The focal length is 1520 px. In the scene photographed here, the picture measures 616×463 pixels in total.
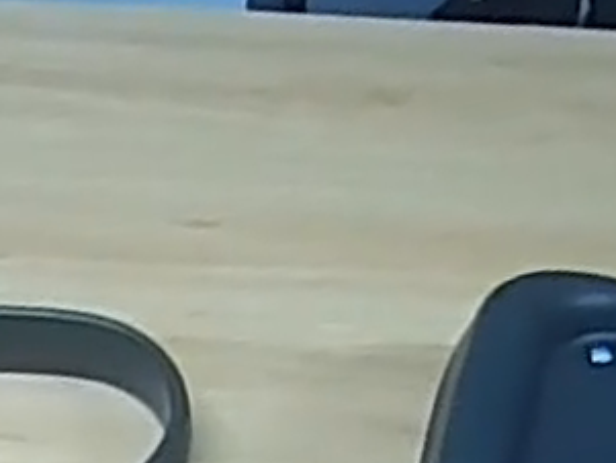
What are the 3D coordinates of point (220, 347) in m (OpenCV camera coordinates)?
(-0.055, 0.072, 0.939)

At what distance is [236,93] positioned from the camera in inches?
45.19

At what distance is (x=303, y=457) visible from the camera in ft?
2.85

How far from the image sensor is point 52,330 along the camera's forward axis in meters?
0.89

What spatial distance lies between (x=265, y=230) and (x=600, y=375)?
0.28 metres

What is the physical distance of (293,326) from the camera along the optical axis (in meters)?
0.98

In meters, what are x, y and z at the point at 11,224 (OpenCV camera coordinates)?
(-0.203, -0.005, 1.029)

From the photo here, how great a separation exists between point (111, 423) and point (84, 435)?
0.02 meters

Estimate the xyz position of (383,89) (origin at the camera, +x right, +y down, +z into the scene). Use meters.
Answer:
(0.056, -0.107, 1.160)

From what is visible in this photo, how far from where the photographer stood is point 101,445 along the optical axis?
86.9 cm

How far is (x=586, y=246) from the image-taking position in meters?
1.05

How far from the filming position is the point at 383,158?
1.10m

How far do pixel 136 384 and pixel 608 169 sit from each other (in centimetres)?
41.0

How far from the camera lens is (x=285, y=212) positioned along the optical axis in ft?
3.46

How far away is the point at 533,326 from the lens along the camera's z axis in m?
0.84

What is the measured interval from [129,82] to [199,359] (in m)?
0.28
